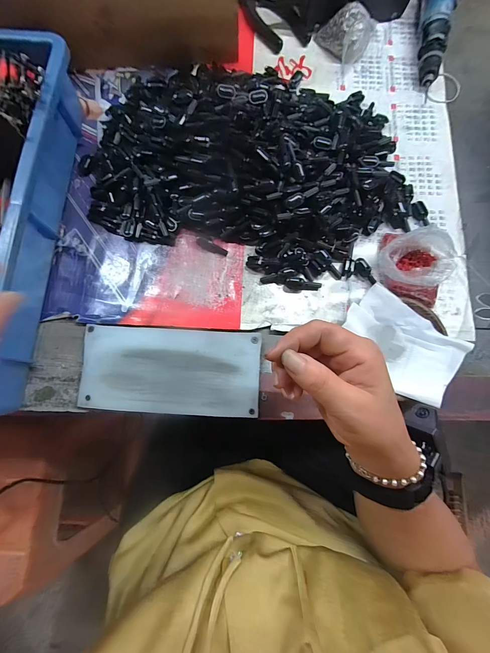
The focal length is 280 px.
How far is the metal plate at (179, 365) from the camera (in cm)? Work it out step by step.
Endpoints: (81, 367), (259, 376)
Real size ≈ 20.0 cm
Apparent size = sqrt((259 - 81)^2 + (376 - 367)^2) = 178 px
Distance from the camera = focal length * real size / apparent size = 280 * 20.0 / 178 = 31.5 cm
